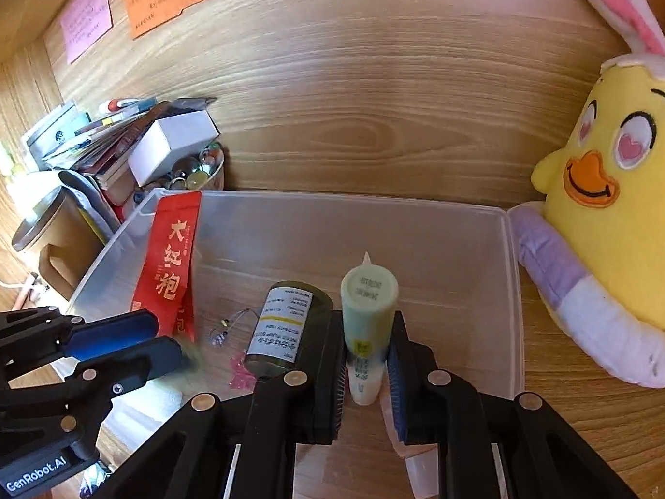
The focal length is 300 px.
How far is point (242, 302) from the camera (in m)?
0.21
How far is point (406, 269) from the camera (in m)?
0.19
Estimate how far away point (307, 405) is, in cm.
7.1
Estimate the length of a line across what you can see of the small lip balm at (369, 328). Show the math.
Actual span ≈ 1.4 cm
Endpoints: (343, 328), (391, 328)
Span in pixels = 391 - 343 = 48 px
